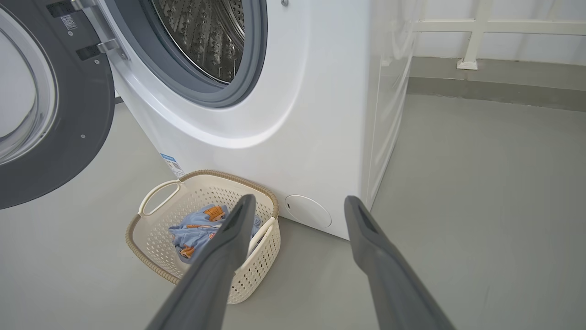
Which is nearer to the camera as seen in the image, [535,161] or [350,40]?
[350,40]

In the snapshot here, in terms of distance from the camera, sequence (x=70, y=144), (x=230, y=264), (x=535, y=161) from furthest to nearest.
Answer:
1. (x=535, y=161)
2. (x=70, y=144)
3. (x=230, y=264)

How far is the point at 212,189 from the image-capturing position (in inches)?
22.06

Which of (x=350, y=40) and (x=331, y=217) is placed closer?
(x=350, y=40)

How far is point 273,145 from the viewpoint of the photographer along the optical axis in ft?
1.24

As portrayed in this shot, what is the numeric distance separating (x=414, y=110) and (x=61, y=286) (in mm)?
1163

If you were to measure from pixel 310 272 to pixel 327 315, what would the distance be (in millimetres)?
81

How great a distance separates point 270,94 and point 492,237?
502 millimetres

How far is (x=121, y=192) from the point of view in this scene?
0.73 m

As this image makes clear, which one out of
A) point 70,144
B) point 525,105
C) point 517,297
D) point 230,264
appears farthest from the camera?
point 525,105

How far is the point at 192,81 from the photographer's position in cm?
43.5

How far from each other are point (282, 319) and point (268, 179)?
0.821 feet

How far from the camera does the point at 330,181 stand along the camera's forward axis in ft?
1.20

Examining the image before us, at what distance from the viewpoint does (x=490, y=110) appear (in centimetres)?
75.7

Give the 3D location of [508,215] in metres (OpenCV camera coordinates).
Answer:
(0.454, 0.104, 0.461)

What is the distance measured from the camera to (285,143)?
1.173 ft

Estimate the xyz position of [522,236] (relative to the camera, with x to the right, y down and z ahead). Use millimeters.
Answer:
(449, 137, 423)

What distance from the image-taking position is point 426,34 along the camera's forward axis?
0.89 metres

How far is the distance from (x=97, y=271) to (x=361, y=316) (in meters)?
0.60

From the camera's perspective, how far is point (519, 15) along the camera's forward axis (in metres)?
0.71

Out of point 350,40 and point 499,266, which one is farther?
point 499,266

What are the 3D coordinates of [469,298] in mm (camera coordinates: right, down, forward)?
(294, 220, 364)

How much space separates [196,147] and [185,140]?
1.21 inches
